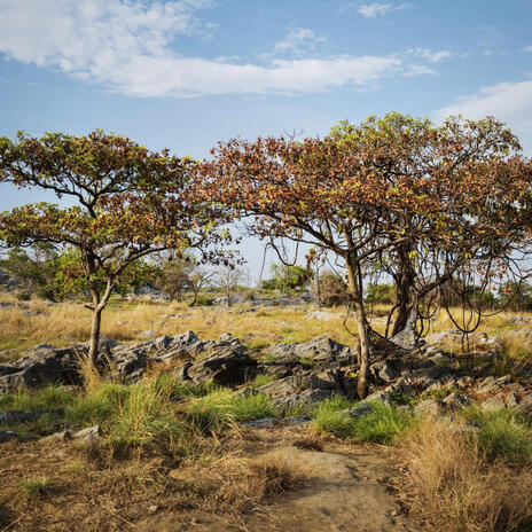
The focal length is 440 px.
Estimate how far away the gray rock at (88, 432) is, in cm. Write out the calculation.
Edge pixels: (72, 437), (100, 429)
True size ≈ 38.3 cm
Size in the image = √((100 - 72)² + (437 - 429)²) = 29 px
Distance from the camera = focal length × true size / size in the image = 440 × 38.3 / 29 = 581.1 cm
